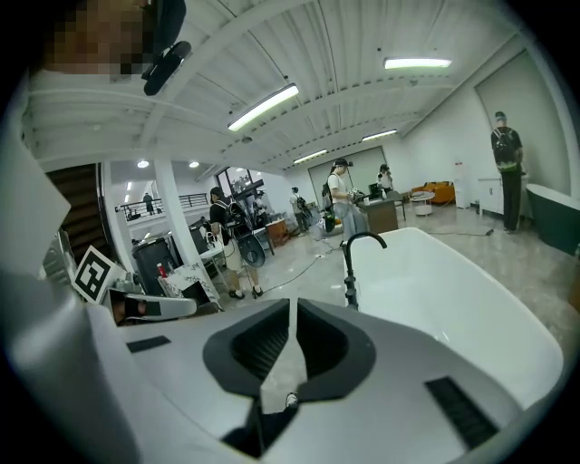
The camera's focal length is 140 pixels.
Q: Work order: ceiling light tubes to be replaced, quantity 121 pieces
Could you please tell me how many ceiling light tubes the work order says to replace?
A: The work order says to replace 121 pieces.
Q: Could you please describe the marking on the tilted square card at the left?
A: It has a black-and-white blocky square pattern, like a fiducial marker.
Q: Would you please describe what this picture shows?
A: A wide-angle view from a gripper shows a bright, white-walled room with several people standing around, a white bathtub with a black faucet nearby, and desks and other furniture further back.
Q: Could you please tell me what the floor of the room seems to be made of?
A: The floor seems to be made of polished stone or glossy tile.
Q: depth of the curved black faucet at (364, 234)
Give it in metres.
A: 0.59
